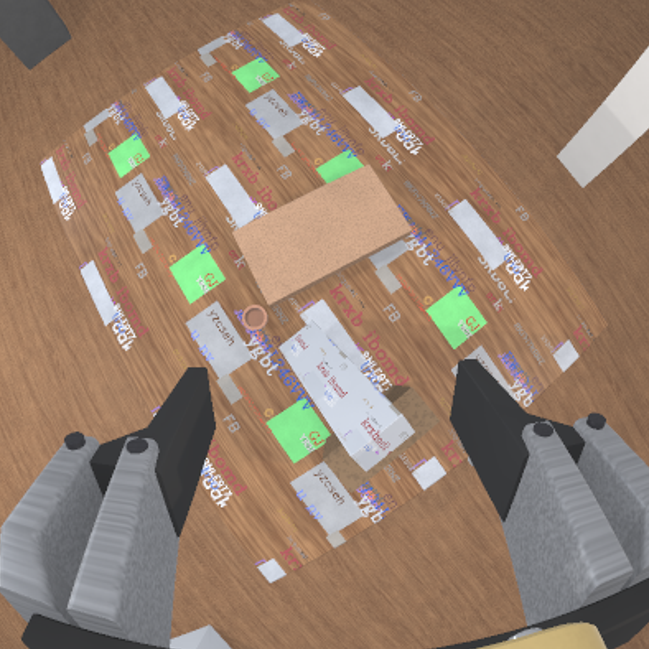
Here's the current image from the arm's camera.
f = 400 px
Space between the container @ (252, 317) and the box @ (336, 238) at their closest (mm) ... 7
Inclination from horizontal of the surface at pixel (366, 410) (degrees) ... 52
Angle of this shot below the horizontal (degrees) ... 82
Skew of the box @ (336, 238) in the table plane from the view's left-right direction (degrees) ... 28
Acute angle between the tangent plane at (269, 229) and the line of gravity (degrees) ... 90
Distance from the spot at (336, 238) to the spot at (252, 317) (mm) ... 151
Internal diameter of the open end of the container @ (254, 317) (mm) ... 26
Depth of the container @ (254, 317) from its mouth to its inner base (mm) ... 12
